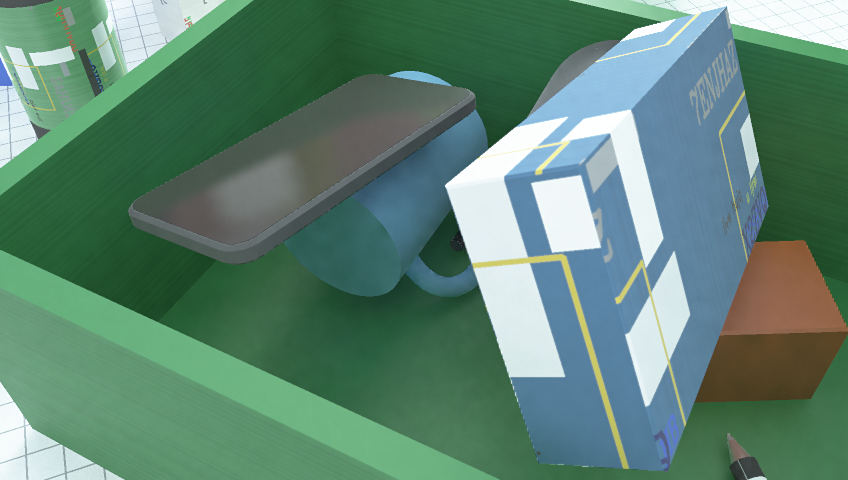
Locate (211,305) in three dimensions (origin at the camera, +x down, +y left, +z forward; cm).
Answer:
(3.3, 10.6, 40.5)

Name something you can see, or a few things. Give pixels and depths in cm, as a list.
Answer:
- box [618, 241]: 20.0 cm

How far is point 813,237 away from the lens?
15.70 inches

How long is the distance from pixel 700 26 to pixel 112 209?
248mm

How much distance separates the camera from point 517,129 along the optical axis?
24.0cm

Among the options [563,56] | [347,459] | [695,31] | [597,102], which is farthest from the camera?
[563,56]

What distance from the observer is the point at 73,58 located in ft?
1.38

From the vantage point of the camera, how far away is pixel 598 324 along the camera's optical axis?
0.20m

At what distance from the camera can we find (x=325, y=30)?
45.0 centimetres

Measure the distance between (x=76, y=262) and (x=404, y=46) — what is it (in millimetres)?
206

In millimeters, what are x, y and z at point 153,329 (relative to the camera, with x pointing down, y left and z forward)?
(27, 82, 247)

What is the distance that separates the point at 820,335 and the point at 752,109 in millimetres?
108

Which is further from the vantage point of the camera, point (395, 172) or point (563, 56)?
point (563, 56)

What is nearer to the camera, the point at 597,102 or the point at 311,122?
the point at 597,102

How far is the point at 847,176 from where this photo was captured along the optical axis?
0.37 meters

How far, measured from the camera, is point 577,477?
0.34 metres

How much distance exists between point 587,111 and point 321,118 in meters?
0.15

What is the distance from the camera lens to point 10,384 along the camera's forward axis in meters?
0.33
